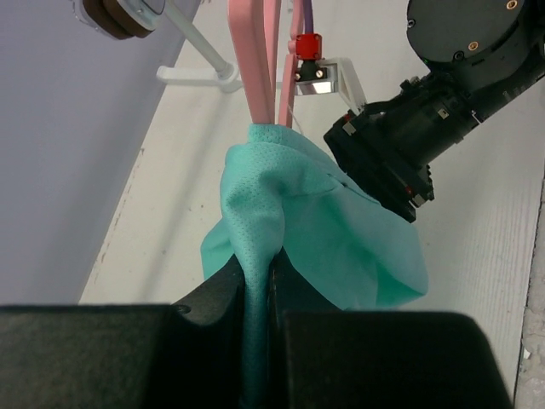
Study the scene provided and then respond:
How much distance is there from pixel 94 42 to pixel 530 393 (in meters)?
0.843

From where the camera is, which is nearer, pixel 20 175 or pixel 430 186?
pixel 430 186

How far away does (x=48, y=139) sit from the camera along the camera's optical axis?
0.579 m

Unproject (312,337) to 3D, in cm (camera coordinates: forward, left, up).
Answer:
(3.5, -0.4, -1.4)

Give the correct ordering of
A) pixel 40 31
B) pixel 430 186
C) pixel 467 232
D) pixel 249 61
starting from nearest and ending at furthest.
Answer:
pixel 249 61, pixel 430 186, pixel 467 232, pixel 40 31

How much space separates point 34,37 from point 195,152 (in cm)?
31.1

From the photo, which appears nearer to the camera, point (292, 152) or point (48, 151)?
point (292, 152)

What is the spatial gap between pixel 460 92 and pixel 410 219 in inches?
3.96

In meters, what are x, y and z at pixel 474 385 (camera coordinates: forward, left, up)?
(0.033, -0.020, -0.018)

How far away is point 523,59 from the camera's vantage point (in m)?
0.193

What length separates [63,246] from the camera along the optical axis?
63.8 centimetres

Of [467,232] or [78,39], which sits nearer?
[467,232]

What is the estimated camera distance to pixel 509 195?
422 millimetres

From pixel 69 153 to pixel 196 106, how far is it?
10.08 inches

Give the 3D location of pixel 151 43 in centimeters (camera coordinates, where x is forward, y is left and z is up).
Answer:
(72.4, 27.9, 36.1)

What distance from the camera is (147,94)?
0.734 metres

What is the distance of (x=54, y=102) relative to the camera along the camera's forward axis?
0.577m

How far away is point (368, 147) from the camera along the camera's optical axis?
26.3cm

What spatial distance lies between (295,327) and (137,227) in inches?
26.44

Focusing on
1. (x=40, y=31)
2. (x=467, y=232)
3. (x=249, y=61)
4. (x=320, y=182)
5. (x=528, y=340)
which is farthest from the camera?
(x=40, y=31)

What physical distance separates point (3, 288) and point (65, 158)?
24.7 centimetres

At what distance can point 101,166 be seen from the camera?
26.59 inches

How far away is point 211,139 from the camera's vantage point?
64.3cm
